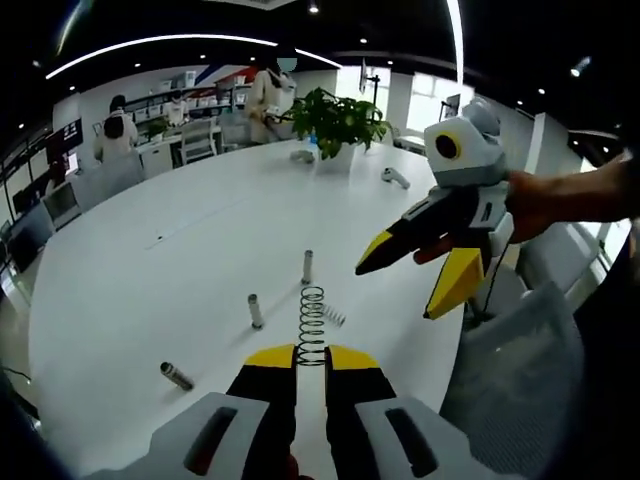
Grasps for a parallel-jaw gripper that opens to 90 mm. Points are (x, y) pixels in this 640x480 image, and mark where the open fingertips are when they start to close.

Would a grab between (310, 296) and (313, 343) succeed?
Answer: No

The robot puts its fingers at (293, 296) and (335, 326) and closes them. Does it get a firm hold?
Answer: Yes

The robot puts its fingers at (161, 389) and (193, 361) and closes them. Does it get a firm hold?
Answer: Yes

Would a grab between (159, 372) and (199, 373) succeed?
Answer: Yes

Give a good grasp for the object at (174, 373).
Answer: [[168, 360], [190, 395]]

